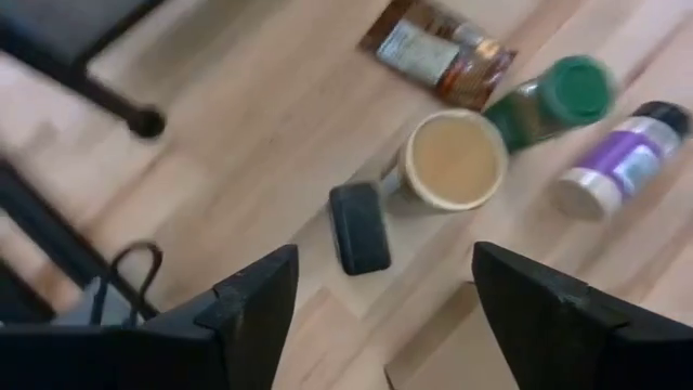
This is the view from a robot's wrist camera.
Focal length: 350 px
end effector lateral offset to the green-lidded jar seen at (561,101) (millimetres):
right by 119
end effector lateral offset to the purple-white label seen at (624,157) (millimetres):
right by 210
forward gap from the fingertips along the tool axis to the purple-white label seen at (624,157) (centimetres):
17.7
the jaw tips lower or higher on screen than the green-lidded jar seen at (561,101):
lower
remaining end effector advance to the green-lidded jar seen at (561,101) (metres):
0.124
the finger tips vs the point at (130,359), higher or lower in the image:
higher
